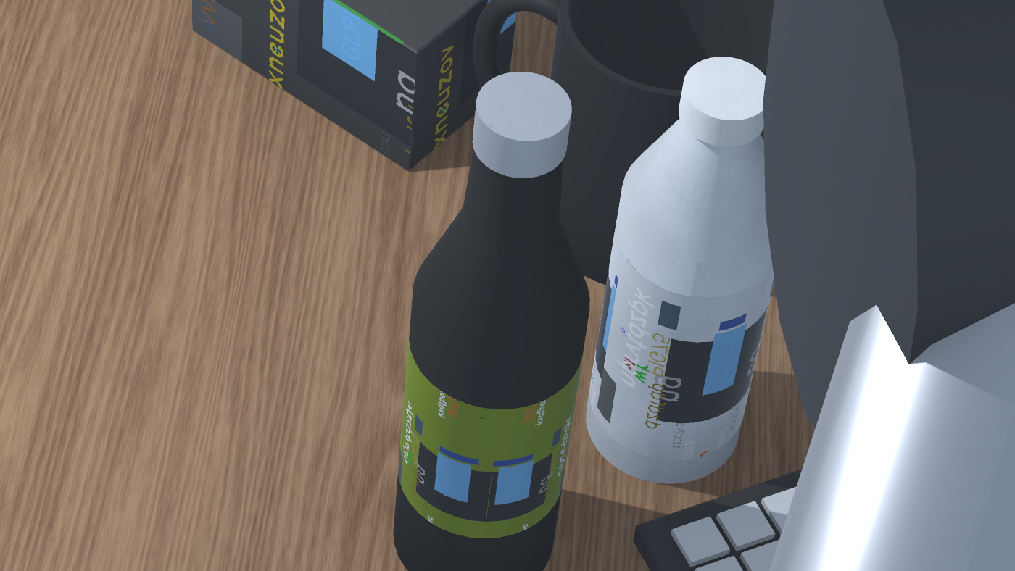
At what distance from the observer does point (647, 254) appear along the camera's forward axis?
1.012 m

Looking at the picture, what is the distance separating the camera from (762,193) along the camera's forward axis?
1.000m

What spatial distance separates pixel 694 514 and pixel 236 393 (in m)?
0.183

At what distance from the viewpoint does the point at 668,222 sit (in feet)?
3.284

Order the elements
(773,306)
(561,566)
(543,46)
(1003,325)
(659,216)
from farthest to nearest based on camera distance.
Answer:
(543,46) → (773,306) → (561,566) → (659,216) → (1003,325)

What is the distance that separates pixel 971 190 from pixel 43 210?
73.7cm

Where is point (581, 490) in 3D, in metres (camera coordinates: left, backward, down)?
(-0.028, -1.096, 0.078)

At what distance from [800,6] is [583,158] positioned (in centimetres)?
58.0

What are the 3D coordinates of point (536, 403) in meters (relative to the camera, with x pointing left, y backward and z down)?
(-0.010, -0.975, 0.040)

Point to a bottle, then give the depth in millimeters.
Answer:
[494, 350], 952 millimeters

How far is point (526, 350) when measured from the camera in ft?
3.127

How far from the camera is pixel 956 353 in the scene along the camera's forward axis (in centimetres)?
48.2

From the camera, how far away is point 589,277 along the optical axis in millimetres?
1165

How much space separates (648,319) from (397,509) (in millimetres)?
116

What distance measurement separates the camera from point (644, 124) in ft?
3.574

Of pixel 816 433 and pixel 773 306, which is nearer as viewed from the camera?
pixel 816 433

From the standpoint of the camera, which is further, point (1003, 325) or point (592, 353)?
point (592, 353)

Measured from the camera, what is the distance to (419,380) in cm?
98.4
